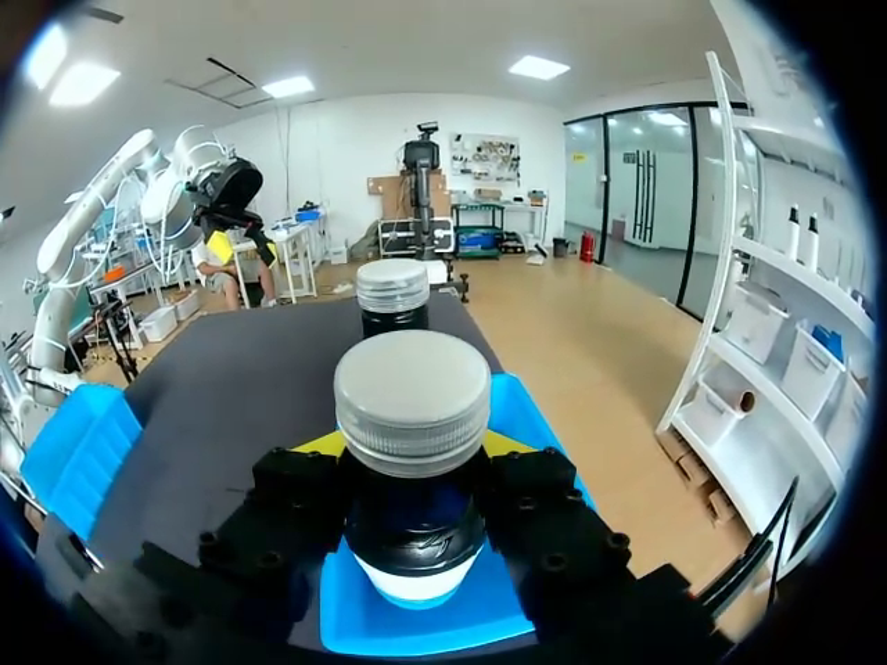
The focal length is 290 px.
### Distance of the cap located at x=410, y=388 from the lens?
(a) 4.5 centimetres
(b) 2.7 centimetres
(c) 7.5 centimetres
c

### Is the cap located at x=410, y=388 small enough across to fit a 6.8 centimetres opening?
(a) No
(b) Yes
b

